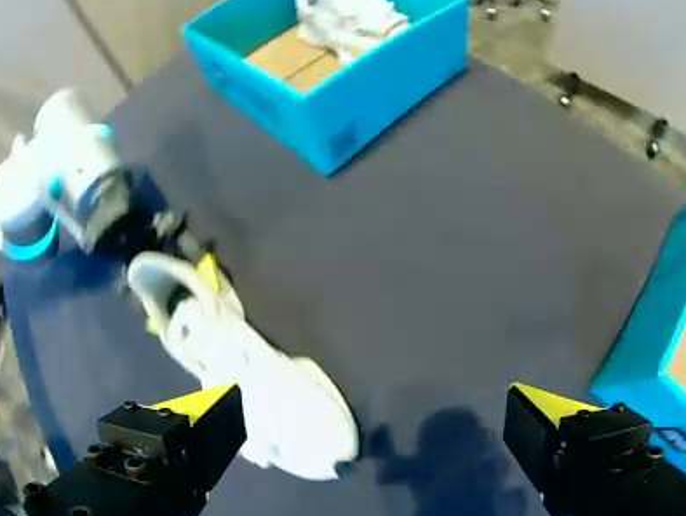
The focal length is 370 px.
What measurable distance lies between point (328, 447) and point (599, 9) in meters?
1.690

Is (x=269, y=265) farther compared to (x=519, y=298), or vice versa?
(x=269, y=265)

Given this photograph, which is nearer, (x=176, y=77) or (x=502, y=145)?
(x=502, y=145)

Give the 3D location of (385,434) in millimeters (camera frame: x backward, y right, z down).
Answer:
(-345, 41, 182)

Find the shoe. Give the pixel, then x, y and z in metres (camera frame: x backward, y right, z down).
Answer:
(246, 370), at (-0.310, -0.088, 0.100)

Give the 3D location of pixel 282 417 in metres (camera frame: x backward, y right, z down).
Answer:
(-0.303, -0.056, 0.141)

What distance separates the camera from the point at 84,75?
43.72 inches

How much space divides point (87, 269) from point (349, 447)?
50.8 cm

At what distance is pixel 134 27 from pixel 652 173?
1.774 m

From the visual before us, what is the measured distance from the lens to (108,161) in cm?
37.5

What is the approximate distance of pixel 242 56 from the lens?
0.628 metres

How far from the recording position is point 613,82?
3.917 ft

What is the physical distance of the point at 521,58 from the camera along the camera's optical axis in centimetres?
155.2

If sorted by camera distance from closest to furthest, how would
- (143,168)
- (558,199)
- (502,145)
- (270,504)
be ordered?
1. (270,504)
2. (558,199)
3. (502,145)
4. (143,168)

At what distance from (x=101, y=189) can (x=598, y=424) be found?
471 mm

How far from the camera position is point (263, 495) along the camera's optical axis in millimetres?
338

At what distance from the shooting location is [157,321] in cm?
36.2

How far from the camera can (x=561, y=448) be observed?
68mm
